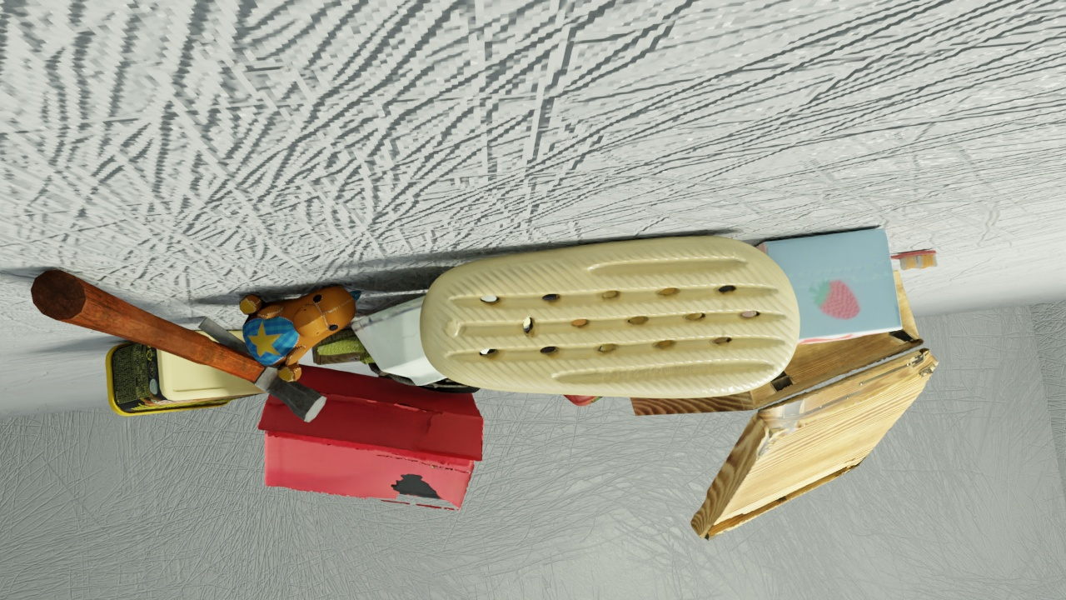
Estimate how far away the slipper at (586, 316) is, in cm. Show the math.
Opposite edges: (420, 316), (799, 316)
Real span parallel to the image plane ≈ 26.2 cm
Apparent span = 799 − 420 = 379 px
Focal length ≈ 760 px
Distance = focal length × real span ÷ apparent span = 760 × 26.2 ÷ 379 = 52.5 cm
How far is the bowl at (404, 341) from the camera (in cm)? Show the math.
Opposite edges: (399, 303), (421, 386)
Real span parallel to the image plane ≈ 6.4 cm
Apparent span = √((421 − 399)² + (386 − 303)²) = 86 px
Distance = focal length × real span ÷ apparent span = 760 × 6.4 ÷ 86 = 56.6 cm
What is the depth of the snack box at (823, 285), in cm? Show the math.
Opposite edges: (759, 249), (884, 229)
Real span parallel to the image plane ≈ 10.0 cm
Apparent span = √((884 − 759)² + (249 − 229)²) = 127 px
Distance = focal length × real span ÷ apparent span = 760 × 10.0 ÷ 127 = 59.8 cm
